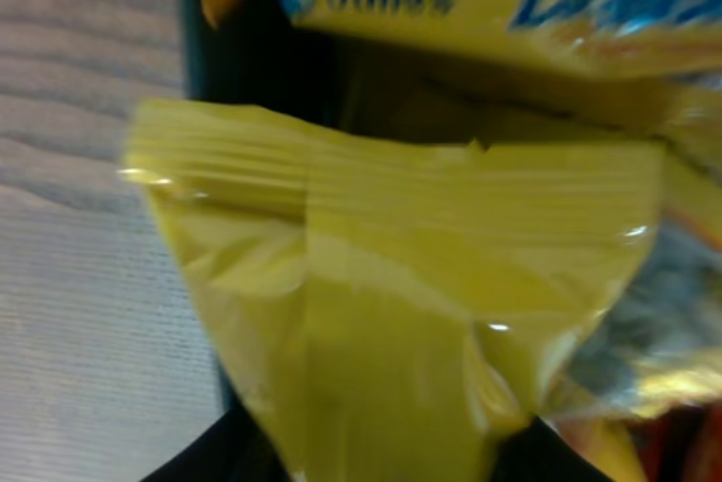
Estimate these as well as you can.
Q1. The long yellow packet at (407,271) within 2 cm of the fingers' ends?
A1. no

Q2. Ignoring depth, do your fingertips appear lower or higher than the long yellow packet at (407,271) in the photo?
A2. lower

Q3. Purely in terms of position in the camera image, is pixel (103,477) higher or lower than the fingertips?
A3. lower

